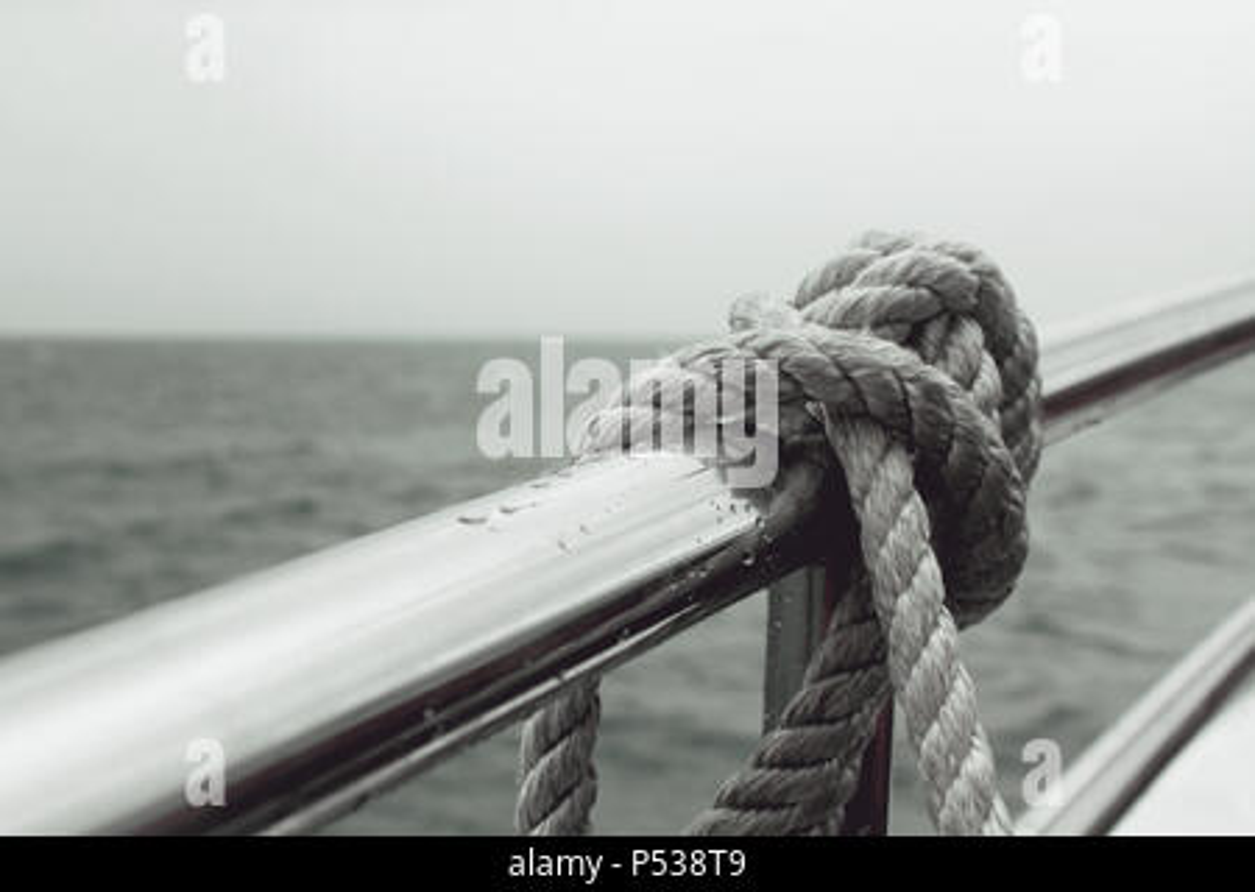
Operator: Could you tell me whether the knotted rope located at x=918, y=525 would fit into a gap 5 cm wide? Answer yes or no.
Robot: no
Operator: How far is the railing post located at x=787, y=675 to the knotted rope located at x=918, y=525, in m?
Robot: about 0.09 m
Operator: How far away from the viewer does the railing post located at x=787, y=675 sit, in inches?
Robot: about 26 in
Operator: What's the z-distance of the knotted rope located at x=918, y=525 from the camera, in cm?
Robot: about 60 cm
